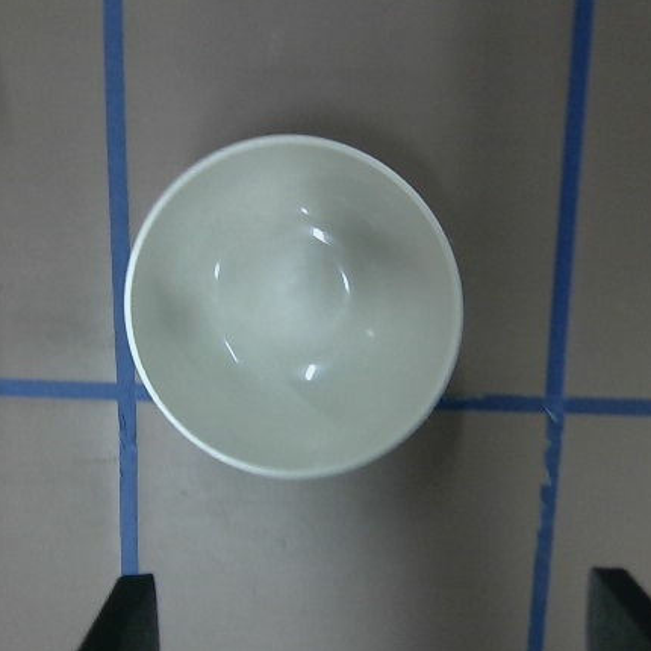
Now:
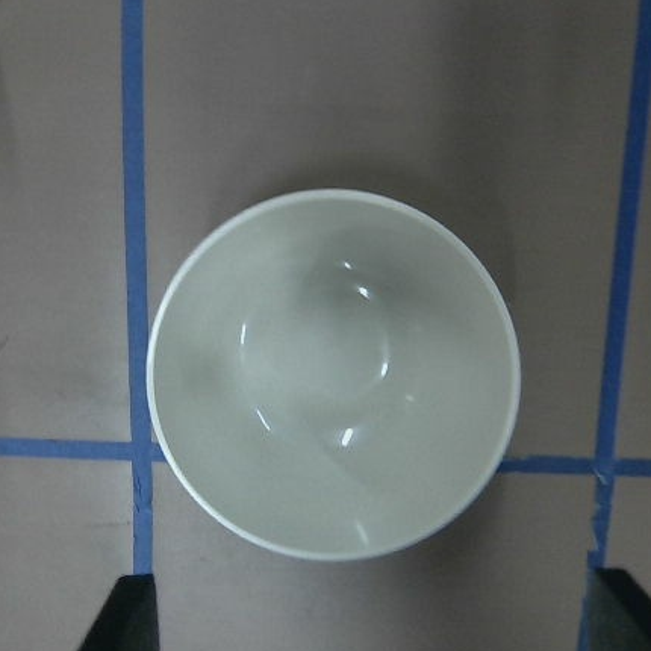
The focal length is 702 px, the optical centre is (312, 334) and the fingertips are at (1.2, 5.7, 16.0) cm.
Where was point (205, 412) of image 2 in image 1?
[182, 349]
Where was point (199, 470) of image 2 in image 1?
[177, 400]
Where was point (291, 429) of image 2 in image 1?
[261, 365]
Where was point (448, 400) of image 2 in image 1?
[400, 335]
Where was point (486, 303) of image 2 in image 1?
[434, 246]
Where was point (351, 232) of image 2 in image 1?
[313, 179]
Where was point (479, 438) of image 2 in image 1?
[425, 371]
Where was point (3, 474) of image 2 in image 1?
out of view
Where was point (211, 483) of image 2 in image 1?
[188, 412]
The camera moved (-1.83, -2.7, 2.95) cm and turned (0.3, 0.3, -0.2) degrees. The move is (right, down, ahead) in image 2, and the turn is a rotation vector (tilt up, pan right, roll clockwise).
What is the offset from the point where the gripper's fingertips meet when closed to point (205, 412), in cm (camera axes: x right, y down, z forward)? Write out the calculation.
Same point in image 1: (182, 349)
Lens distortion: small
Corrected for the turn = (182, 349) rotated by (-0.3, -0.3, 0.2) degrees = (178, 352)
Parallax in y = 352 − 412 = -60 px
Pixels from centre = 352 − 334 = 18 px
Depth = (focal length × move down − pixels from centre × move ahead) / parallax = (702 × (-2.7) − 18 × 2.95) / (-60) = (-1895.4 − 53.1) / (-60) = -1948.5 / (-60) = 32.5 cm
Right of the camera = (x − centre x) × depth / focal length = (205 − 312) × 32.5 / 702 = -5.0 cm
Down from the camera = (y − centre y) × depth / focal length = (412 − 334) × 32.5 / 702 = 3.6 cm
From the fingertips = (right, down, depth) − fingertips = (-5.0, 3.6, 32.5) − (1.2, 5.7, 16.0) = (-6.2, -2.1, 16.5) cm
Between the fingers? no
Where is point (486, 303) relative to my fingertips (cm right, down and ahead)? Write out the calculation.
Same point in image 1: (434, 246)
Lens distortion: small
Corrected for the turn = (434, 246) rotated by (-0.3, -0.3, 0.2) degrees = (430, 250)
Parallax in x = 430 − 486 = -56 px
Pixels from centre = 430 − 312 = 118 px
Depth = (focal length × move right − pixels from centre × move ahead) / parallax = (702 × (-1.83) − 118 × 2.95) / (-56) = (-1284.66 − 348.1) / (-56) = -1632.76 / (-56) = 29.2 cm
Right of the camera = (x − centre x) × depth / focal length = (486 − 312) × 29.2 / 702 = 7.2 cm
Down from the camera = (y − centre y) × depth / focal length = (303 − 334) × 29.2 / 702 = -1.3 cm
From the fingertips = (right, down, depth) − fingertips = (7.2, -1.3, 29.2) − (1.2, 5.7, 16.0) = (6.0, -7.0, 13.2) cm
Between the fingers? no
